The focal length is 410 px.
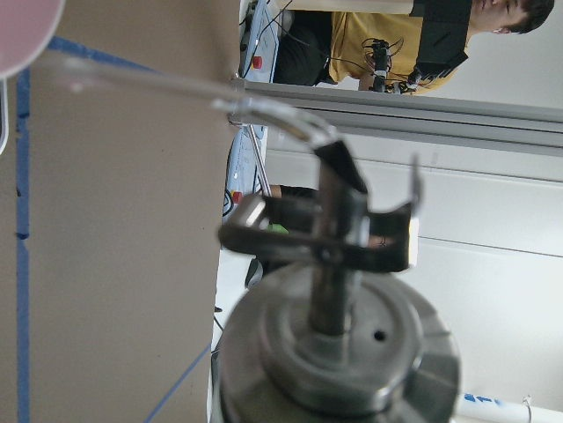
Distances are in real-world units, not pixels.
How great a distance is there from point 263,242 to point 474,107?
50.2cm

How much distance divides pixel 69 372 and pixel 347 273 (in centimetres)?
29.1

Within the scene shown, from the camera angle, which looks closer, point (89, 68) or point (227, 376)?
point (227, 376)

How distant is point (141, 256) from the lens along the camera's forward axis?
0.425 meters

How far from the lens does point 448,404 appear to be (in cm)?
15.5

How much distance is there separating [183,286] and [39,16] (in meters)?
0.465

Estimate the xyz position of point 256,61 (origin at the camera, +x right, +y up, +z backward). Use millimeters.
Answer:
(-61, 348, -951)

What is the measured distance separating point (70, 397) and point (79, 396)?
0.013 meters

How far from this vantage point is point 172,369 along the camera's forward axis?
1.805 ft

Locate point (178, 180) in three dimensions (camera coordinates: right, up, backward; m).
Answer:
(-0.125, 0.036, -0.485)

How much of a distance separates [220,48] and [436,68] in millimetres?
827

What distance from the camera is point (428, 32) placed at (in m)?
1.135

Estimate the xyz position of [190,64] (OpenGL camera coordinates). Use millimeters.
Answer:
(-107, 169, -474)

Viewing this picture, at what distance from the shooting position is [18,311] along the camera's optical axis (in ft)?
0.891

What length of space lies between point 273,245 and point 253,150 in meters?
0.883

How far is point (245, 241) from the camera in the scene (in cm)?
14.9

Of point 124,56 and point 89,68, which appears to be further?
point 124,56

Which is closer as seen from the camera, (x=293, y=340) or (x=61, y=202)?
(x=293, y=340)

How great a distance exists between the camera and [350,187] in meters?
0.143

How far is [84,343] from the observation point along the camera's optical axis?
1.148 feet

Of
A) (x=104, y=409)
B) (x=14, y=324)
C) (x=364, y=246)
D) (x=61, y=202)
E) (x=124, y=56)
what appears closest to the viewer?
(x=364, y=246)

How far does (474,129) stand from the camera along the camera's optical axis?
0.551 m

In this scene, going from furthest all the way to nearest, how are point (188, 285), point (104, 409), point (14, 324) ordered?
point (188, 285), point (104, 409), point (14, 324)
